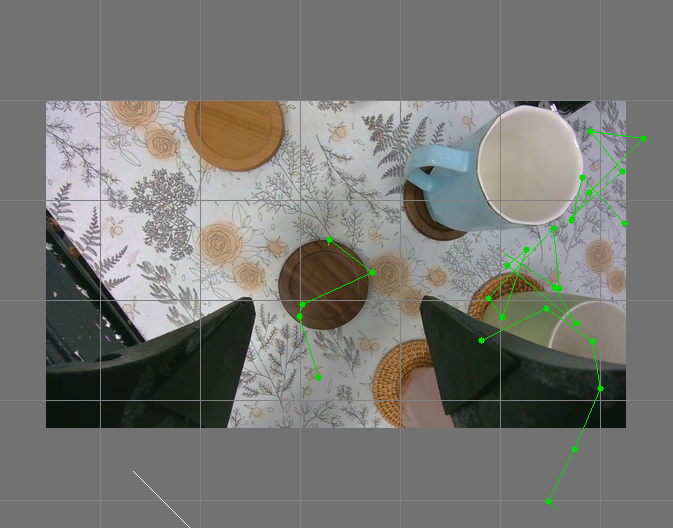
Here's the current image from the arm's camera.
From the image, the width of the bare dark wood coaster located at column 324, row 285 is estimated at 0.090 m.
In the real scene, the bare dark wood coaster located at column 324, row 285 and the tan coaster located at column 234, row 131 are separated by 0.171 m, point to point.
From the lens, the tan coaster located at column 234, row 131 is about 0.278 m away.
